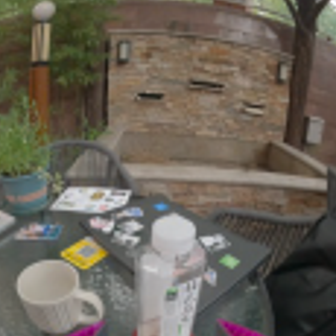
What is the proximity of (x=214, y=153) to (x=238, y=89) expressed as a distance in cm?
92.1

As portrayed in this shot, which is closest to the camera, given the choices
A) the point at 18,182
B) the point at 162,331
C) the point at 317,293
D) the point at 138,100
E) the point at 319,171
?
the point at 162,331

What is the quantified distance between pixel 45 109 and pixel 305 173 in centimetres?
279.3

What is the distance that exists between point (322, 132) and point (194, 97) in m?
2.045

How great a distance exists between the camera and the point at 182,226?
0.625ft

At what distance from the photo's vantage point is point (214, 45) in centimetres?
295.3

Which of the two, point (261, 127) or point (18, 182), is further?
point (261, 127)

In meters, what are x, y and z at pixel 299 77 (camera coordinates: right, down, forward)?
(1.752, -1.333, 2.990)

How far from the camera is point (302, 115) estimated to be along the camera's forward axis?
3148 mm

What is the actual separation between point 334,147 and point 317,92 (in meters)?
0.961

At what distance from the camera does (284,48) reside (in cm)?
301.3

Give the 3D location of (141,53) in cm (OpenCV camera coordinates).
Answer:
(-31.1, -143.3, 292.4)

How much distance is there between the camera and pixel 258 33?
2938mm

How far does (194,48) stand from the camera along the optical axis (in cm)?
294.7

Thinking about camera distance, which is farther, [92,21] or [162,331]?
[92,21]

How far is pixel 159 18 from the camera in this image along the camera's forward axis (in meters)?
2.808

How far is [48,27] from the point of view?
2.088 meters

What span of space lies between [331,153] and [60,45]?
158.53 inches

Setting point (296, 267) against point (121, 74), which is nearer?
point (296, 267)

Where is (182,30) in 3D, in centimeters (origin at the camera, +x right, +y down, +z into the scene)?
(18.2, -176.7, 287.9)

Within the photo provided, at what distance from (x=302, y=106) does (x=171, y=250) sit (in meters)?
3.587

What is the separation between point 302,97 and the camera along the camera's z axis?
120.70 inches

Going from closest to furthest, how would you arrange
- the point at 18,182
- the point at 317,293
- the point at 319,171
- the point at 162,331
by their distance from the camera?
the point at 162,331 → the point at 317,293 → the point at 18,182 → the point at 319,171
